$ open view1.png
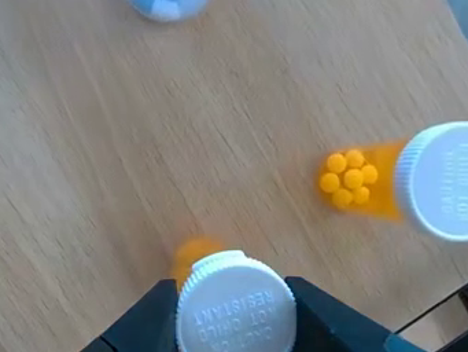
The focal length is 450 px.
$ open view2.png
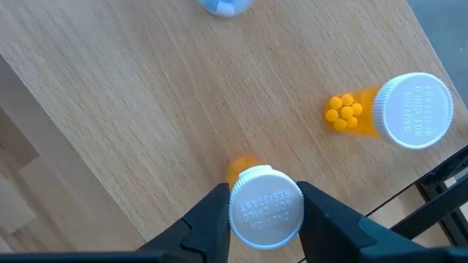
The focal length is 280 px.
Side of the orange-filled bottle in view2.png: right.
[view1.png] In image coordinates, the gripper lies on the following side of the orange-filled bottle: left.
